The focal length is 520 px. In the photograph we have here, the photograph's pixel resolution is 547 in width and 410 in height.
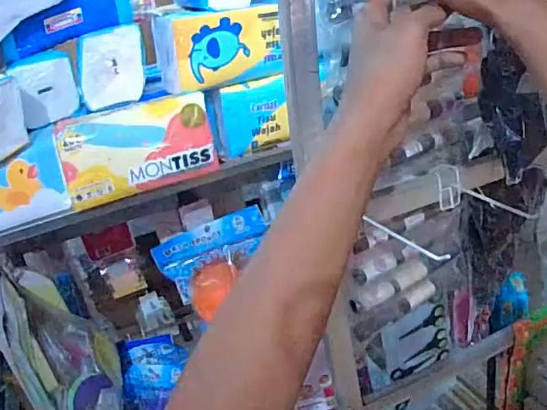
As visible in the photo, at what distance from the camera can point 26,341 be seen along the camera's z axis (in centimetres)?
67.5

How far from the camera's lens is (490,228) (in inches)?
23.72

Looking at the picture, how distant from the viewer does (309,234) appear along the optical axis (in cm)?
30.7

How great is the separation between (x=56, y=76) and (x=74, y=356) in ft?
1.27

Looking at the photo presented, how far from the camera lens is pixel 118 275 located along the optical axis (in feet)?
3.13

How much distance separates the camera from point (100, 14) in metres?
0.64

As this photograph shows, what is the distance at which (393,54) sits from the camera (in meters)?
0.31

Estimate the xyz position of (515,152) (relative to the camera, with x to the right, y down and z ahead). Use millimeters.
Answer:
(260, -56, 518)

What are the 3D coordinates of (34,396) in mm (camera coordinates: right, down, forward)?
(-385, 285, 700)

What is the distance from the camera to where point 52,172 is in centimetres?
58.8

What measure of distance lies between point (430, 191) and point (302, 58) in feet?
0.68

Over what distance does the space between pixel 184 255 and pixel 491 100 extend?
461 millimetres

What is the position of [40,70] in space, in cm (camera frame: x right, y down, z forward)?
(-31.0, -15.8, 60.8)

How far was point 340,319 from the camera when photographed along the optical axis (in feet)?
1.78

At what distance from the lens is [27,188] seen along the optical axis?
58.0 cm
